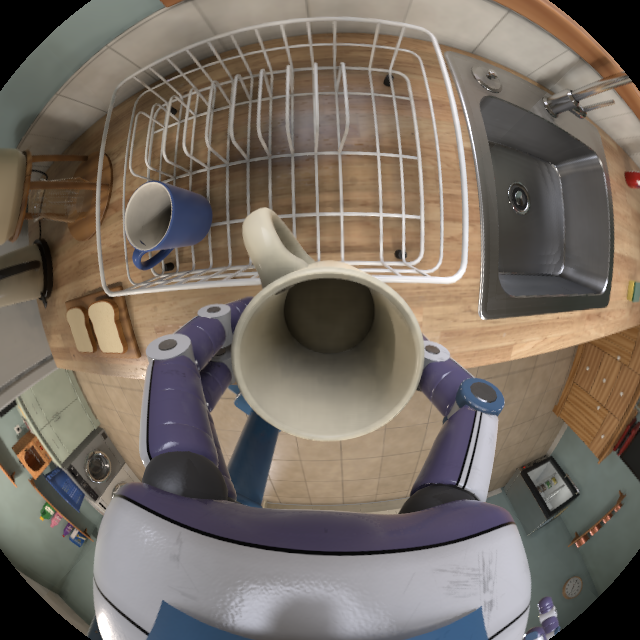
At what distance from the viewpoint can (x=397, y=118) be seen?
224mm

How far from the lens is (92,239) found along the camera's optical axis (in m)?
0.309

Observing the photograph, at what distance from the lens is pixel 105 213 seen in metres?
0.291

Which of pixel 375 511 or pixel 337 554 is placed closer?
pixel 337 554

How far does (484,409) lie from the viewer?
0.064 metres

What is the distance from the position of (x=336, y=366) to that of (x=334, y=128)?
1.024 ft

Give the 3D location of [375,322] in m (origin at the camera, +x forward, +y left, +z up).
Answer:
(0.169, -0.040, -0.002)

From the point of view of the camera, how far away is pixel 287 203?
29.3 cm

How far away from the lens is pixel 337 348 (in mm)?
184

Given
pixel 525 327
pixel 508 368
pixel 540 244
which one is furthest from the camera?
pixel 508 368

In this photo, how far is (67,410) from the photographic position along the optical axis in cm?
140.1

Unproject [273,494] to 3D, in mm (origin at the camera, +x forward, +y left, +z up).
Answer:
(1912, 469, -1762)

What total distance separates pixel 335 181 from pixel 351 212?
5.4 centimetres

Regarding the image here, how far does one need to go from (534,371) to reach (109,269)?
2.486m

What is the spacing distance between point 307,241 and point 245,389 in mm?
253

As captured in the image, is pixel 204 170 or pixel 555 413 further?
pixel 555 413

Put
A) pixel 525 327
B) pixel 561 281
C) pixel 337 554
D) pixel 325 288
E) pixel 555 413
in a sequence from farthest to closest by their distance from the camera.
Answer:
1. pixel 555 413
2. pixel 561 281
3. pixel 525 327
4. pixel 325 288
5. pixel 337 554

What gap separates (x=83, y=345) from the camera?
1.183ft

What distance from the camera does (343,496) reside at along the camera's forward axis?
1870 millimetres

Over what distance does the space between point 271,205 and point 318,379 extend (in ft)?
0.755

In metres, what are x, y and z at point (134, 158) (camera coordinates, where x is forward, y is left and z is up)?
(0.262, 0.334, 0.291)

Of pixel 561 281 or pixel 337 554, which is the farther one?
pixel 561 281

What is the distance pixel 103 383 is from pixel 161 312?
236.7 centimetres
